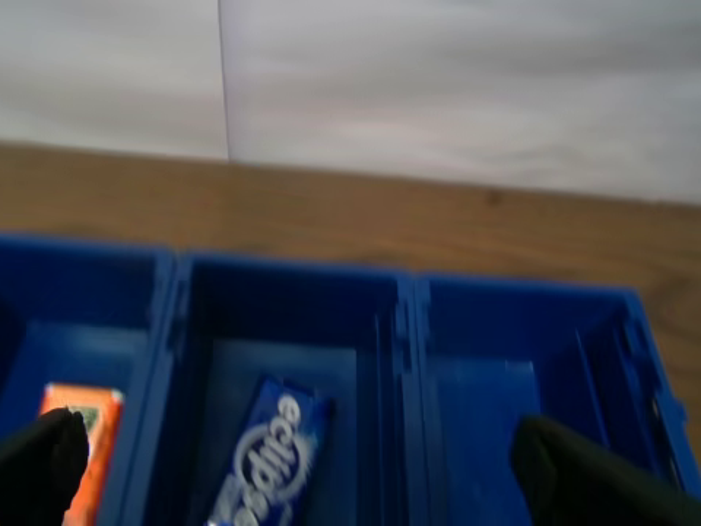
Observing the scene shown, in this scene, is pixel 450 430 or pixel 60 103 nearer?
pixel 450 430

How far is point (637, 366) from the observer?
0.211m

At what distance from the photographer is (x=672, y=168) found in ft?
1.123

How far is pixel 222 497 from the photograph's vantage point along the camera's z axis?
199mm

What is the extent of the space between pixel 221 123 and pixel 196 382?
0.164m

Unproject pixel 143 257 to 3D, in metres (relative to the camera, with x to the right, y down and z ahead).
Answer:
(-0.087, -0.002, 0.193)

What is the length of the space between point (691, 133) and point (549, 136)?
8.4cm

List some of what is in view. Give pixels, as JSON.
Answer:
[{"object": "orange candies", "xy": [101, 447]}]

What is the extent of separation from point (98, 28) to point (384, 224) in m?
0.200

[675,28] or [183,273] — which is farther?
[675,28]

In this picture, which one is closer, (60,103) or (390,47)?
(390,47)

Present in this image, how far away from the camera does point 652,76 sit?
27.7 centimetres

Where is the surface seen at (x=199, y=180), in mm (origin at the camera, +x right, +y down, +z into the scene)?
(-102, -56, 315)

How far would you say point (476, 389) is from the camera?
27.0cm

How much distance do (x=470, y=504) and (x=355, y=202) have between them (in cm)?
19.1

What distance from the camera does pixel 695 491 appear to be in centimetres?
17.9

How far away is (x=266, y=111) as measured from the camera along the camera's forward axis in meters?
0.289

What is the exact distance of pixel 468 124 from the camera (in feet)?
0.995
